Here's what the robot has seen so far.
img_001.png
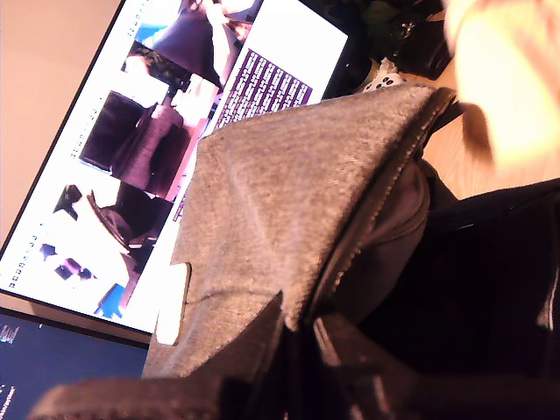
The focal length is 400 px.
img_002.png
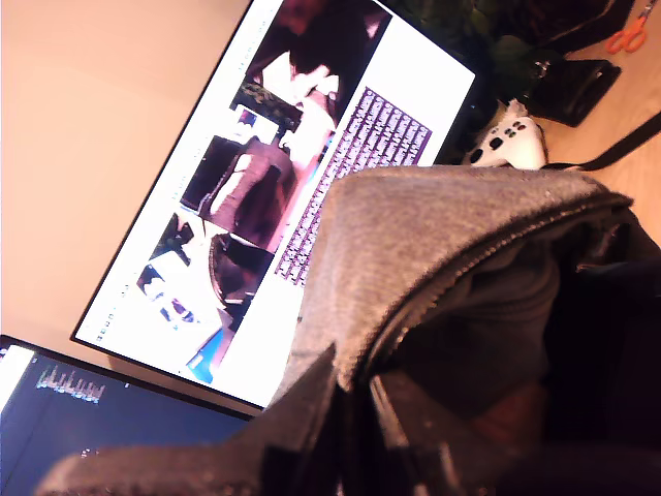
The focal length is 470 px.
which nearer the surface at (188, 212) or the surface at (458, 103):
The surface at (188, 212).
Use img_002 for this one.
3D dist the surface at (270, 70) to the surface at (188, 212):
19 centimeters.
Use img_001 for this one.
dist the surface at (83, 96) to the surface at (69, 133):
5 centimeters.
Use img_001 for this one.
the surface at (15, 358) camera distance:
47 centimeters.
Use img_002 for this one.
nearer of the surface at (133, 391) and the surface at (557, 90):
The surface at (133, 391).
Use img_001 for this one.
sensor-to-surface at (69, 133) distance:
50 centimeters.
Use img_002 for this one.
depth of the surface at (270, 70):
56 centimeters.
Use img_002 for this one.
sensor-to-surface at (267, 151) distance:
57 centimeters.
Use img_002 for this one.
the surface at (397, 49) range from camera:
61 centimeters.
